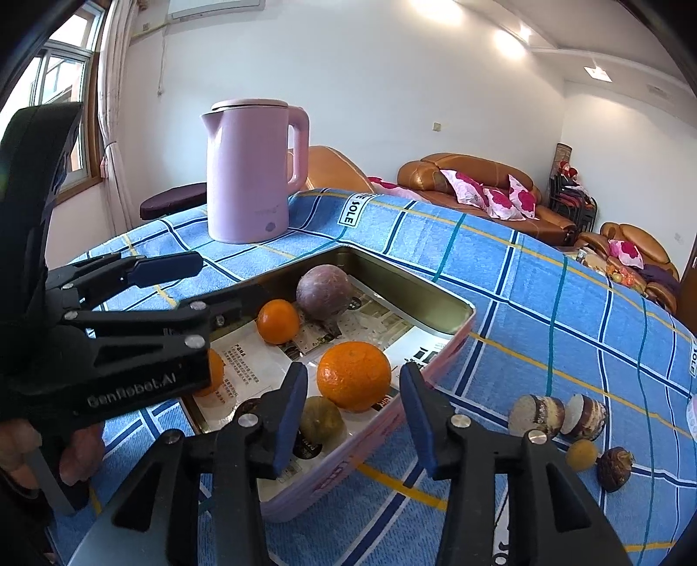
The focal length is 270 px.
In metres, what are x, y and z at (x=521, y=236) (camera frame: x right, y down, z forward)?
(0.226, -0.084, 0.297)

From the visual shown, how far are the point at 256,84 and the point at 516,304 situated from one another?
2258 millimetres

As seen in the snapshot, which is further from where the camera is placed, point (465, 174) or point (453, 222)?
point (465, 174)

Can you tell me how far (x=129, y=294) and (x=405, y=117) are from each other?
258.0 centimetres

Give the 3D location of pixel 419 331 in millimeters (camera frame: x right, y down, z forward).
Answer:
(61, 28, 231)

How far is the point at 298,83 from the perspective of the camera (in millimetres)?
1585

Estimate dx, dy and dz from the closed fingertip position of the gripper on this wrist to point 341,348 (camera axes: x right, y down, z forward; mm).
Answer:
(-7, -6, 36)

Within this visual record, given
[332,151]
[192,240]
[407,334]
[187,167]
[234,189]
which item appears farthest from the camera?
[187,167]

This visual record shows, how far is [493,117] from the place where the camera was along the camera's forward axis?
222.6cm

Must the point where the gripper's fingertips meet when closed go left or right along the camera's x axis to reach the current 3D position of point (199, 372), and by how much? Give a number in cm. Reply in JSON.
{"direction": "left", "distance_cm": 5.2}

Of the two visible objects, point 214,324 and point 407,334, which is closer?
point 214,324

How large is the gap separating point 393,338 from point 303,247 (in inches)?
7.77

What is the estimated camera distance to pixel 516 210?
2.066 m

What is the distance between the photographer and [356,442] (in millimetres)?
109

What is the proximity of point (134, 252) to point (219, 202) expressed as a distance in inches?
6.26

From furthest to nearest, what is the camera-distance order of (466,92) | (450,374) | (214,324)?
(466,92) > (450,374) > (214,324)

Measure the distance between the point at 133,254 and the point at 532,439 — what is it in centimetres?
47.1

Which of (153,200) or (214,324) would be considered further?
(153,200)

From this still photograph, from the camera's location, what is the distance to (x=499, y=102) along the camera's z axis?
2.120 metres

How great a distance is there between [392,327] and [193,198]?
166.4 centimetres

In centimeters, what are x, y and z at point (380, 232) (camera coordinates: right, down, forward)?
(4.1, -9.4, 36.3)

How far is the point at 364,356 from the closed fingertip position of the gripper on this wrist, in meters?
0.031

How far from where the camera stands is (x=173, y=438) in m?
0.062

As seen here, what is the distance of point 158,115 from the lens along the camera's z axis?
1264 millimetres

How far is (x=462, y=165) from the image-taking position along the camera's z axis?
7.209 feet

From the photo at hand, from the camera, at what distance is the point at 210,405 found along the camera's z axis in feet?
0.507

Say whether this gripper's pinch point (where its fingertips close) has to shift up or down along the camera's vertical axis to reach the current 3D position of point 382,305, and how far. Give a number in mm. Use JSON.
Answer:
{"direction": "up", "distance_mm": 31}
